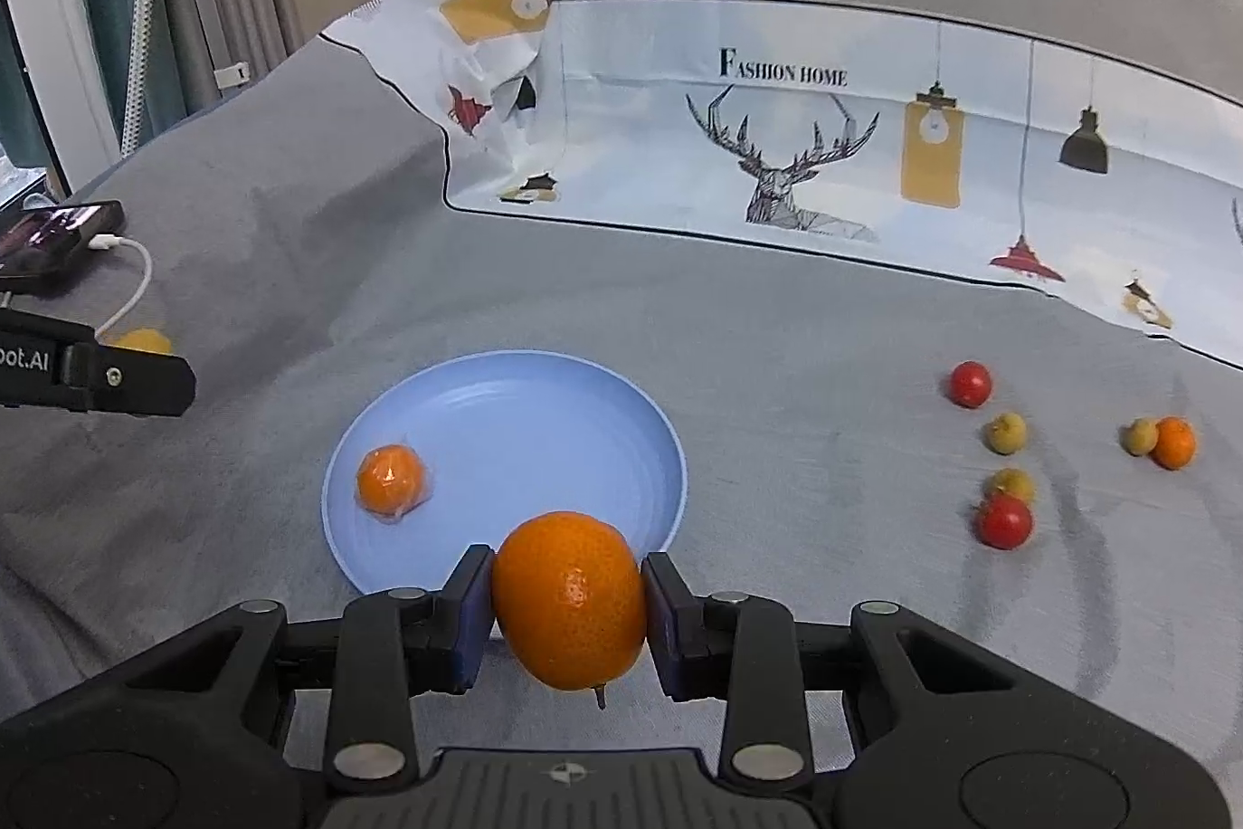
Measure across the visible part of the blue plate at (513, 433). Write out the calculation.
Actual span ≈ 19.9 cm
Opposite edges: (322, 492), (677, 437)
Apparent span = √((677 - 322)² + (492 - 437)²) = 359 px
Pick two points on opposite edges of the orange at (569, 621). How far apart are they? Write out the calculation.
Actual span ≈ 3.5 cm
Opposite edges: (569, 512), (569, 690)
Apparent span = 690 - 512 = 178 px
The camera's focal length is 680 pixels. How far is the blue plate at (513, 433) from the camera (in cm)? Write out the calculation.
Depth = focal length × actual span / apparent span = 680 × 19.9 / 359 = 37.7 cm
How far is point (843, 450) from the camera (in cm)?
38.8
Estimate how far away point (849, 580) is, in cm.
32.4
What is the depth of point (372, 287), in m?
0.516
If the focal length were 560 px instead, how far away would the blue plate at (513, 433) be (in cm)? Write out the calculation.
Depth = focal length × actual span / apparent span = 560 × 19.9 / 359 = 31.0 cm
